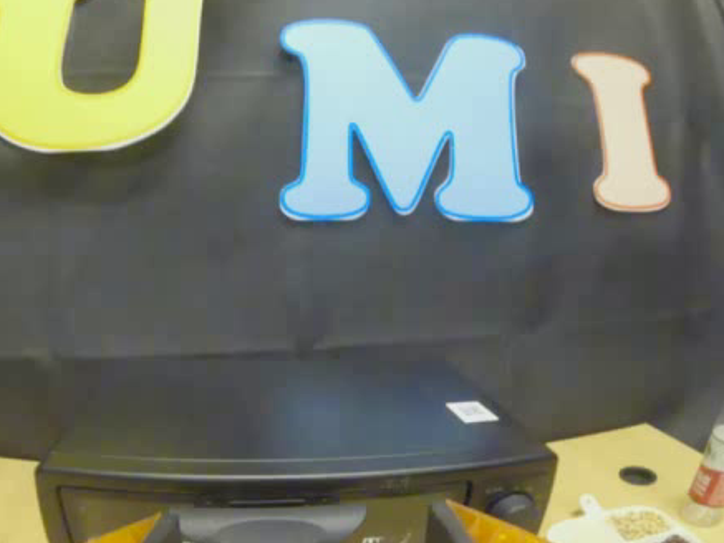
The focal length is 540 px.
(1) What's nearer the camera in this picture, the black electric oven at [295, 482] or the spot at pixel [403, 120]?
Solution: That would be the black electric oven at [295, 482].
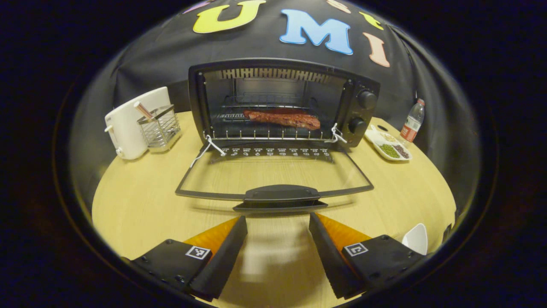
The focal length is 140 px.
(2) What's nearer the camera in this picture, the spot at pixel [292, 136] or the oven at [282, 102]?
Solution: That would be the spot at pixel [292, 136].
